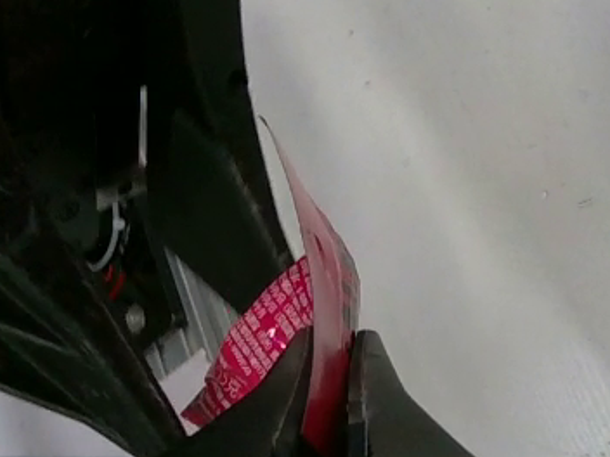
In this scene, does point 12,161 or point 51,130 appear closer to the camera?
point 12,161

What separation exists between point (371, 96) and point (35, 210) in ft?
0.840

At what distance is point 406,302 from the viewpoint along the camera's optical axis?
13.76 inches

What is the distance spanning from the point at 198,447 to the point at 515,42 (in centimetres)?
29.3

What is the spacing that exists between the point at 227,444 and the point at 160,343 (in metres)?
0.410

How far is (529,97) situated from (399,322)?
13.0cm

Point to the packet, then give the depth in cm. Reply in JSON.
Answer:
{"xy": [269, 333], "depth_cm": 16.2}

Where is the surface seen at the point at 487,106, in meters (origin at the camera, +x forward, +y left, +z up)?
(0.331, -0.090, 0.060)

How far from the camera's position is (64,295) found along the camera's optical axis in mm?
153

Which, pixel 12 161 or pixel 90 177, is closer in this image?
pixel 12 161

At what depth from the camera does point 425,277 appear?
344 mm

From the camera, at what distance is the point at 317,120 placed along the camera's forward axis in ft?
1.325

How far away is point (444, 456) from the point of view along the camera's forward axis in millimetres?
78

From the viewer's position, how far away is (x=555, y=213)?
0.990 feet

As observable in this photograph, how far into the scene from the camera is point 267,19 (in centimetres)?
44.2

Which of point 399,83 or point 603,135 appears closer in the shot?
point 603,135

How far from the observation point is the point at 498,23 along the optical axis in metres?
0.332

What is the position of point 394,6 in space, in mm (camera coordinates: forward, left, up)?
(376, -49, 122)
